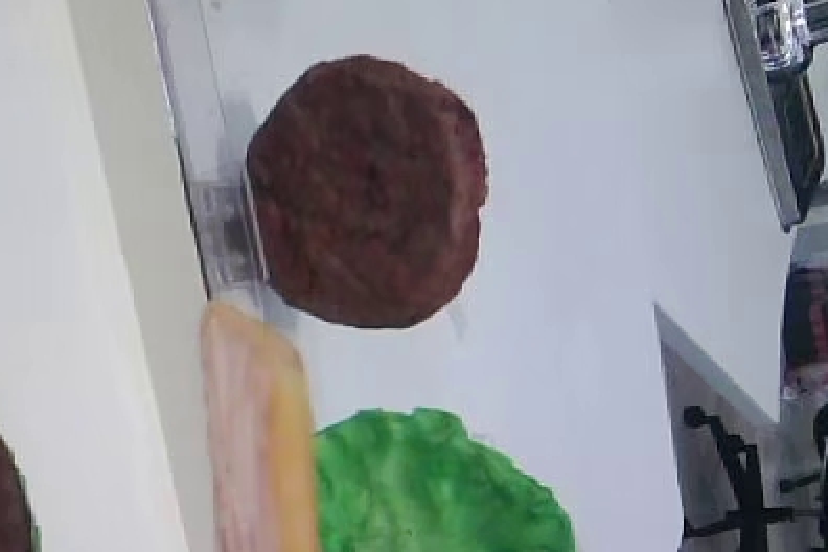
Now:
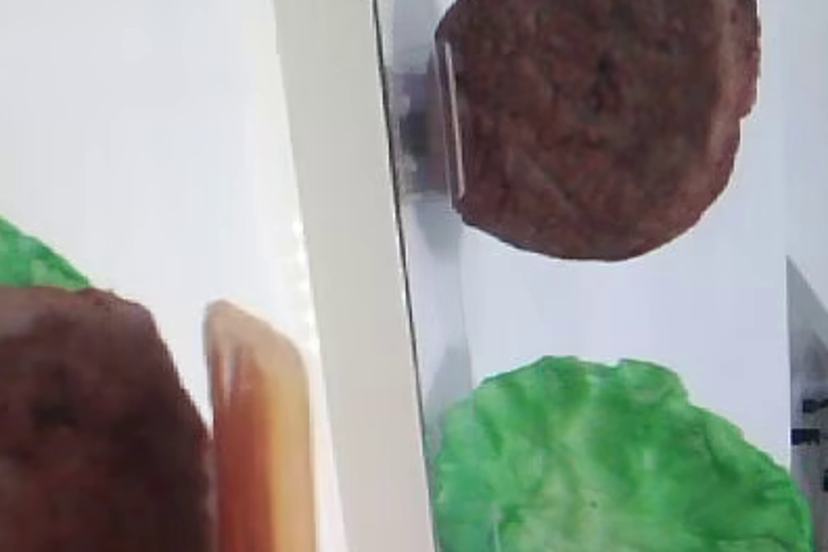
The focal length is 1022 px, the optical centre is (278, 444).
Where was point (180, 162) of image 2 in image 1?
[16, 260]
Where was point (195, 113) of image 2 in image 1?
[29, 222]
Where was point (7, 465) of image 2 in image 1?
out of view
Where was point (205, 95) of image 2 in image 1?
[38, 208]
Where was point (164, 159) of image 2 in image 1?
[1, 258]
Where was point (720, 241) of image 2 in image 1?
[578, 318]
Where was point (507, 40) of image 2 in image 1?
[298, 155]
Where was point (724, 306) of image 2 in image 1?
[589, 375]
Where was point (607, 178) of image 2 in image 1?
[383, 259]
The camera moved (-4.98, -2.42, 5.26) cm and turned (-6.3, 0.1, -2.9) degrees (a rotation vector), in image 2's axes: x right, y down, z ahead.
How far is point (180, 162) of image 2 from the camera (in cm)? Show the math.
In image 1: (16, 260)
Lens distortion: small
With the camera's turn undone = (16, 260) rotated by (6.3, -0.1, 2.9) degrees = (20, 127)
Shift in x = 20 − 180 = -160 px
Pixels from centre = 20 − 278 = -258 px
Depth = (focal length × move right − pixels from centre × move ahead) / shift = (1022 × (-4.98) − (-258) × 5.26) / (-160) = (-5089.56 − (-1357.08)) / (-160) = -3732.48 / (-160) = 23.3 cm
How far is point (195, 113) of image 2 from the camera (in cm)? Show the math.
In image 1: (29, 222)
Lens distortion: small
With the camera's turn undone = (29, 222) rotated by (6.3, -0.1, 2.9) degrees = (34, 88)
Shift in x = 34 − 195 = -161 px
Pixels from centre = 34 − 278 = -244 px
Depth = (focal length × move right − pixels from centre × move ahead) / shift = (1022 × (-4.98) − (-244) × 5.26) / (-161) = (-5089.56 − (-1283.44)) / (-161) = -3806.12 / (-161) = 23.6 cm
